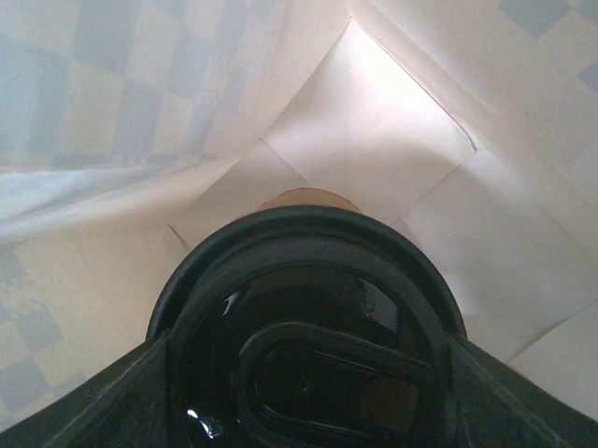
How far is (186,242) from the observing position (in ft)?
0.692

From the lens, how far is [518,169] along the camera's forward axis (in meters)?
0.203

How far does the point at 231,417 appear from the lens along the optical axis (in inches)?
3.55

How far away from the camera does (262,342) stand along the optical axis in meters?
0.087

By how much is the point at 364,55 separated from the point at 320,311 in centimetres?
17.0

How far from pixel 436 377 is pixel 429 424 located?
0.012 metres

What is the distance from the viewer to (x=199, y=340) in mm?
88

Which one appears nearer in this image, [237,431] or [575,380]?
[237,431]

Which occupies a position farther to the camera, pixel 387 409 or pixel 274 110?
pixel 274 110

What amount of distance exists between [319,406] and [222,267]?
0.139 ft

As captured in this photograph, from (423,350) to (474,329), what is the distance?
0.135 metres

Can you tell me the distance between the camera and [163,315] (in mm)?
98

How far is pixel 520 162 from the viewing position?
0.203 meters

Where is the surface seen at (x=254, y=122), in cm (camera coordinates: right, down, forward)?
(-2.3, -5.8, 20.8)

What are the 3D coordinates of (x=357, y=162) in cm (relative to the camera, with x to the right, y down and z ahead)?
(3.5, -3.5, 20.7)

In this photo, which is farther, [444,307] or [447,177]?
[447,177]

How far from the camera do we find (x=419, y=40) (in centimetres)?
20.8

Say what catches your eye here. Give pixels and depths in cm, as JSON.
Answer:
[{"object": "coffee cup", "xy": [308, 280], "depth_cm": 8.9}]
